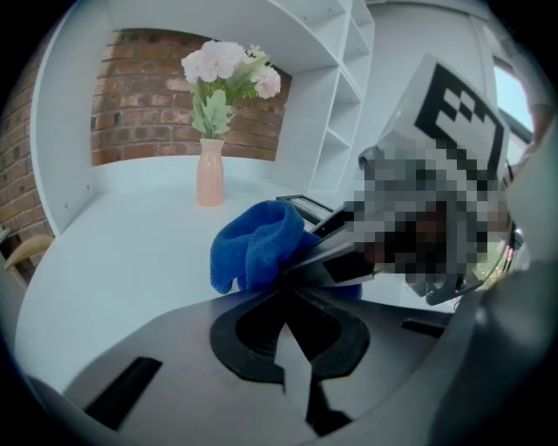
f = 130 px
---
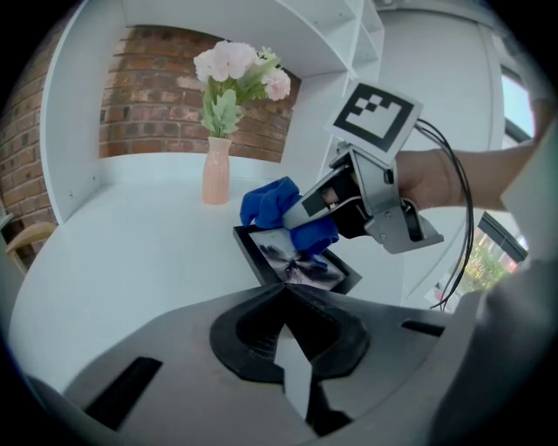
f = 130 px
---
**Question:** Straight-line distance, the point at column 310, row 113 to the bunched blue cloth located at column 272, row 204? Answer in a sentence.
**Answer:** A string stretched from the point at column 310, row 113 to the bunched blue cloth located at column 272, row 204 would measure 49.8 cm.

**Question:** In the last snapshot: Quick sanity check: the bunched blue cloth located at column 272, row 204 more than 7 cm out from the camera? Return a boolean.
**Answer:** True

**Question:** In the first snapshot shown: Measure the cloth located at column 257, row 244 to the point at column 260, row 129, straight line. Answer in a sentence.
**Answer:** The actual distance between the cloth located at column 257, row 244 and the point at column 260, row 129 is close to 63.3 cm.

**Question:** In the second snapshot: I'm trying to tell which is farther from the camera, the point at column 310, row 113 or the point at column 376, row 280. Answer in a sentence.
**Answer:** Between the point at column 310, row 113 and the point at column 376, row 280, the more distant from the lens is the point at column 310, row 113.

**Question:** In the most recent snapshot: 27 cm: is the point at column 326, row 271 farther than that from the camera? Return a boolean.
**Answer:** False

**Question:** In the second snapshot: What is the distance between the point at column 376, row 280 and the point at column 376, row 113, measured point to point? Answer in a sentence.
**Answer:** The segment joining the point at column 376, row 280 and the point at column 376, row 113 has a length of 20.4 cm.

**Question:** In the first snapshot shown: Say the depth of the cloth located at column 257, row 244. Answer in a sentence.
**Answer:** From where the picture was taken, the cloth located at column 257, row 244 is about 10.0 cm away.

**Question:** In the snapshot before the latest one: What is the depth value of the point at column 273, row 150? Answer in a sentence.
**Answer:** The point at column 273, row 150 has a depth from the camera of 64.7 cm.

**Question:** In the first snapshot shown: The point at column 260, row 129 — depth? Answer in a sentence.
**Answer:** The point at column 260, row 129 has a depth from the camera of 53.9 cm.

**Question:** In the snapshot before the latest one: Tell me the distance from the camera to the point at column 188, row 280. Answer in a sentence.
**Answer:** Seen from the camera, the point at column 188, row 280 lies at a depth of 10.8 cm.

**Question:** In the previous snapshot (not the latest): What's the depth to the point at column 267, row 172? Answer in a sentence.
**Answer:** As far as I can tell, the point at column 267, row 172 is 59.6 cm from the camera.

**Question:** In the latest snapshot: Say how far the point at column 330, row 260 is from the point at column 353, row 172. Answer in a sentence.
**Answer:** A string stretched from the point at column 330, row 260 to the point at column 353, row 172 would measure 11.6 cm.

